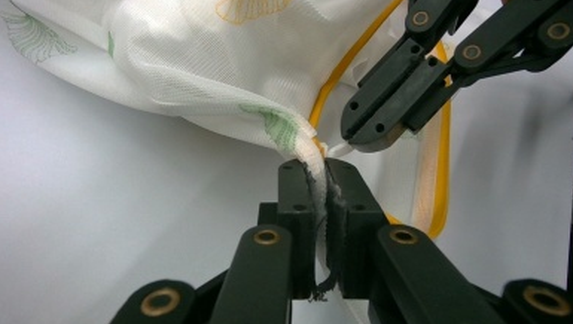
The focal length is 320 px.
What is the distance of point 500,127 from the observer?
0.840 feet

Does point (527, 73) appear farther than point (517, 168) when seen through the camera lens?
Yes

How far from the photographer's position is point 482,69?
10.7 centimetres

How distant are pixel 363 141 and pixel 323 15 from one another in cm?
5.5

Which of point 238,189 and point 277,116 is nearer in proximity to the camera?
point 277,116

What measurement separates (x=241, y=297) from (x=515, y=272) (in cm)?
19.6

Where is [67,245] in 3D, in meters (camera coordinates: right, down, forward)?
(-0.110, 0.042, 0.161)

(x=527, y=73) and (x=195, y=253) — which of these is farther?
(x=527, y=73)

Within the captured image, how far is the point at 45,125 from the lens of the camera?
0.659ft

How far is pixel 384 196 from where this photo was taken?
20.3 cm

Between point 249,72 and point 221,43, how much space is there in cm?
1.8

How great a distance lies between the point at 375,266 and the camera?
0.073m

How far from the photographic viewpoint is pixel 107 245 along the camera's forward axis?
0.164 metres

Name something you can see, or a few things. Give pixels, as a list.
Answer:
- yellow zipper (439,164)

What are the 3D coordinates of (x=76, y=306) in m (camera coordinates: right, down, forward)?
(-0.096, 0.066, 0.147)

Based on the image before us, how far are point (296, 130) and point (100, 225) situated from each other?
4.99 inches

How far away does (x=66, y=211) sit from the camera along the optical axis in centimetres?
17.1

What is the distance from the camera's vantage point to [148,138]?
0.206m
